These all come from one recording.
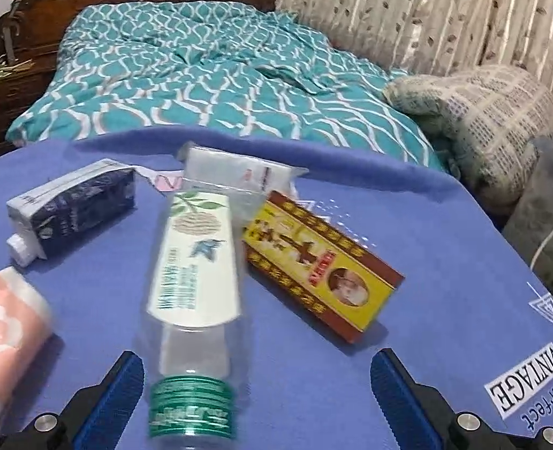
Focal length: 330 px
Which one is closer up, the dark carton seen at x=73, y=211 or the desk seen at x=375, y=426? The desk
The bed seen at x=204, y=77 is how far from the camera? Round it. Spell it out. Thirty-three inches
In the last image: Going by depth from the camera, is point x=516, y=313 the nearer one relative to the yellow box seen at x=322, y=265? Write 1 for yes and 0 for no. 0
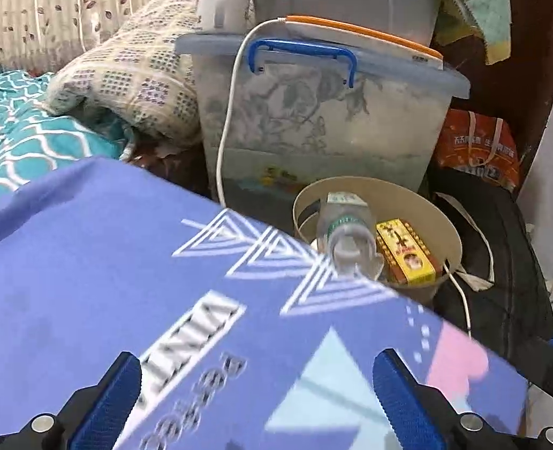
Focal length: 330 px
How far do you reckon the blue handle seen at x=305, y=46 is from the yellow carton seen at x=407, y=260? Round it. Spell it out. Twelve inches
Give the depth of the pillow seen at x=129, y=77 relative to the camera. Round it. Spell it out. Twenty inches
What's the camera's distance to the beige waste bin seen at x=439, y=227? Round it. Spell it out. Sixteen inches
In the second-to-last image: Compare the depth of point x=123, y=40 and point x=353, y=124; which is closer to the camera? Point x=353, y=124
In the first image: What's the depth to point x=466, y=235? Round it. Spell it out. Seventeen inches
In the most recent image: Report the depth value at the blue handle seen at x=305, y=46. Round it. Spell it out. Fifteen inches
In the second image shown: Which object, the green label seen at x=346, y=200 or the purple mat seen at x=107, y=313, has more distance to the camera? The green label
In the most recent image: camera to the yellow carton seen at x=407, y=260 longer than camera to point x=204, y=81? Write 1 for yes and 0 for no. 0
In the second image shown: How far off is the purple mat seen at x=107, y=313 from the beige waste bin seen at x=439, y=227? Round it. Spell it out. Sixteen inches
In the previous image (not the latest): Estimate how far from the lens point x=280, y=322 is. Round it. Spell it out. Nine inches
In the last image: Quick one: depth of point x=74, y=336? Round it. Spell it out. Eight inches
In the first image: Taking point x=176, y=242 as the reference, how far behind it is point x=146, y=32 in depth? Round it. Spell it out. Forty-two inches
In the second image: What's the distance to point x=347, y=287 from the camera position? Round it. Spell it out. Ten inches
